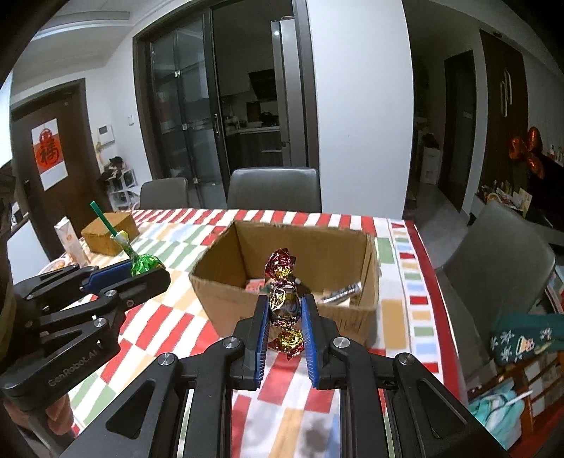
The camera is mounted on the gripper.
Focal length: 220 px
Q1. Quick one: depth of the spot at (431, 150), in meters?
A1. 2.48 meters

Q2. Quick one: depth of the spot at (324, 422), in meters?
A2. 0.21 meters

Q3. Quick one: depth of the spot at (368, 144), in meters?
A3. 1.15 meters

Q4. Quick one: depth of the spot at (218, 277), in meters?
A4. 0.33 meters

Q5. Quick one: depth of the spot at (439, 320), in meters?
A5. 0.31 meters

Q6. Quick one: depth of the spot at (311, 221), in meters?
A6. 0.64 meters

